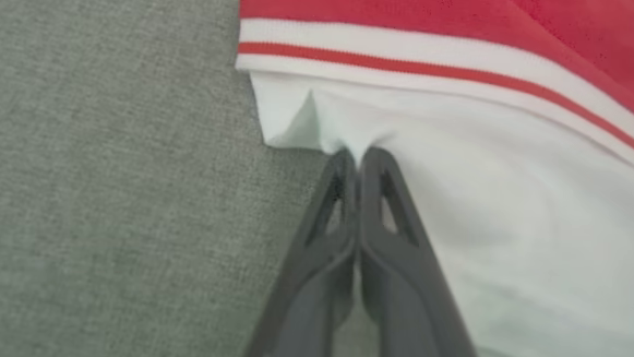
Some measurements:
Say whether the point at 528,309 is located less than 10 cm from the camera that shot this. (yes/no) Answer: No.
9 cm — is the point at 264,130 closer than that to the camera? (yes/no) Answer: No.
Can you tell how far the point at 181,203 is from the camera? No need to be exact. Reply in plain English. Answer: It's roughly 14 cm from the lens.
